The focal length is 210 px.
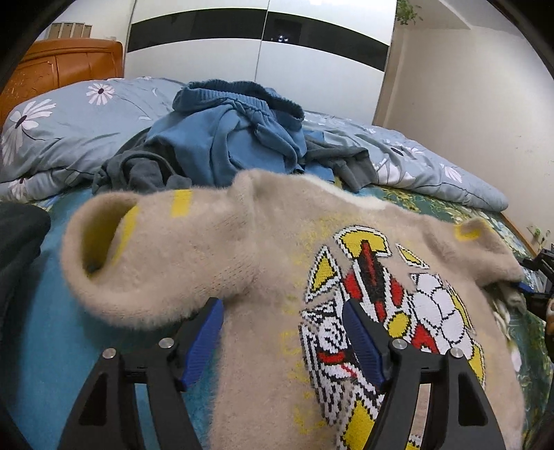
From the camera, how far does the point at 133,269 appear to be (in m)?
0.12

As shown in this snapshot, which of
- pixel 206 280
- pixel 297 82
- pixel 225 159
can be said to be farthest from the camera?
pixel 297 82

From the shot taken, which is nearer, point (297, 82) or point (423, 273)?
point (423, 273)

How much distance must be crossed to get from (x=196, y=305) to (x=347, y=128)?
3.091 feet

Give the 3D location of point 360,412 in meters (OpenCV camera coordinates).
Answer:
(0.053, 0.109, 0.099)

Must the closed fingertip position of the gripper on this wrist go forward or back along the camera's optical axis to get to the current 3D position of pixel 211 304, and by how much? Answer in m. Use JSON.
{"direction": "back", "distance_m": 0.025}

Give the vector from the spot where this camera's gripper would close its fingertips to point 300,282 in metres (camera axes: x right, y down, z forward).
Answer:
(0.018, -0.002, 0.052)

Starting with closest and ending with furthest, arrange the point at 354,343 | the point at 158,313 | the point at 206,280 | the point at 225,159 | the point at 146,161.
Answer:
the point at 354,343 < the point at 158,313 < the point at 206,280 < the point at 146,161 < the point at 225,159

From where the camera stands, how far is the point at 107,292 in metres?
0.11

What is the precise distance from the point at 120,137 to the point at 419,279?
0.57 m

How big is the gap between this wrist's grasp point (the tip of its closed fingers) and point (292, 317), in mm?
37

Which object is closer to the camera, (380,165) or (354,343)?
(354,343)

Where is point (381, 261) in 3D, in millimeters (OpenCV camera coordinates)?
(111, 18, 215)

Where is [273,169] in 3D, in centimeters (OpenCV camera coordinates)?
(-1.0, -10.9, 29.4)

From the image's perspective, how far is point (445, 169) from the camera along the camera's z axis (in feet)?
1.58

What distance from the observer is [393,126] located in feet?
8.20

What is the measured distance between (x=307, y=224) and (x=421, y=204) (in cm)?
34.4

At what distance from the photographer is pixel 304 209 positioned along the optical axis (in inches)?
9.05

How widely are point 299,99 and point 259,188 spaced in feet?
5.13

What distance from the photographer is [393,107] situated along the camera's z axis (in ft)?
7.86

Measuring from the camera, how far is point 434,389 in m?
0.05

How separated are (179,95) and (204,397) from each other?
33.3 centimetres

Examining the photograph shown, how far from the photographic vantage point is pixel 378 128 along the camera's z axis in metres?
1.12

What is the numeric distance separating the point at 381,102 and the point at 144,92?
3393 mm

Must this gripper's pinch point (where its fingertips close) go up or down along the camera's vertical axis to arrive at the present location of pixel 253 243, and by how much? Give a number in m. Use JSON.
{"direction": "up", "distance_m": 0.036}

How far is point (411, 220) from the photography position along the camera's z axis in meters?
0.29

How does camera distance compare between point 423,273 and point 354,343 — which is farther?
point 423,273
